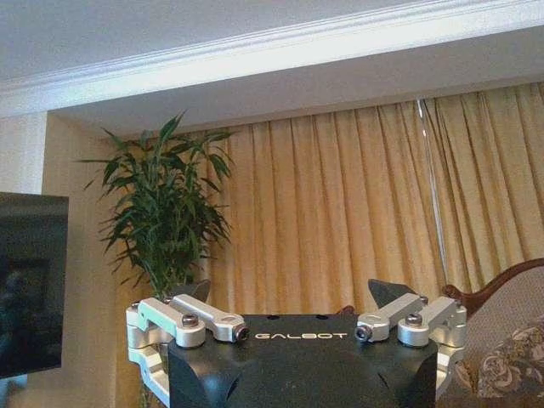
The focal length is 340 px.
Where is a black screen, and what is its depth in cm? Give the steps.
Location: (30, 281)
Edges: (34, 195), (34, 371)
Apparent size = 371 - 195 = 176 px
True size ≈ 93.6 cm
Depth = focal length · true size / apparent size = 340 · 93.6 / 176 = 180.8 cm
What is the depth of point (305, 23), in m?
1.92
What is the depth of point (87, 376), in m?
2.28
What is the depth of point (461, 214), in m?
2.38
